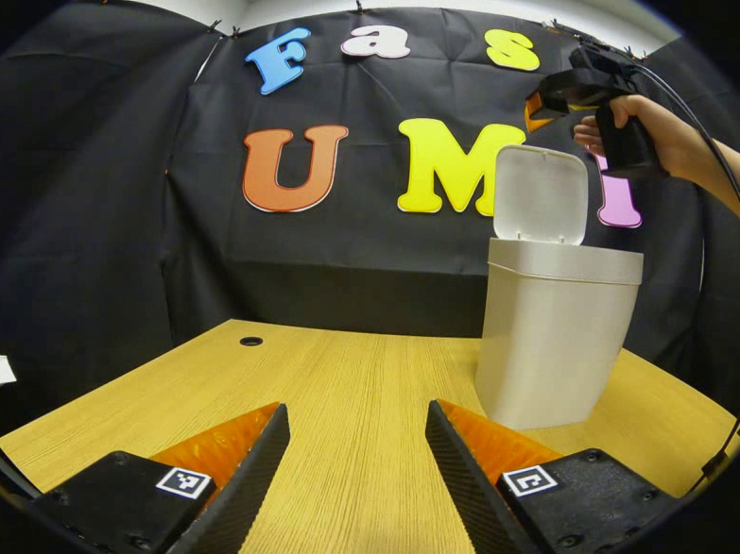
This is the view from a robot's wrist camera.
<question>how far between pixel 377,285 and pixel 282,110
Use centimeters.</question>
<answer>roughly 61.5 centimeters</answer>
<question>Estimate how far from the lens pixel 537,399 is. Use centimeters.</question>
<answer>roughly 30.6 centimeters</answer>
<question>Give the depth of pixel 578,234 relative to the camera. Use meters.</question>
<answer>roughly 0.444 meters</answer>
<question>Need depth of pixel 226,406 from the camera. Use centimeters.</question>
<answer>roughly 33.6 centimeters</answer>
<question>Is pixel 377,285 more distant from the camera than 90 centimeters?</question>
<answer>no</answer>
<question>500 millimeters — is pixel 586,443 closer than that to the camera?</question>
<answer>yes</answer>
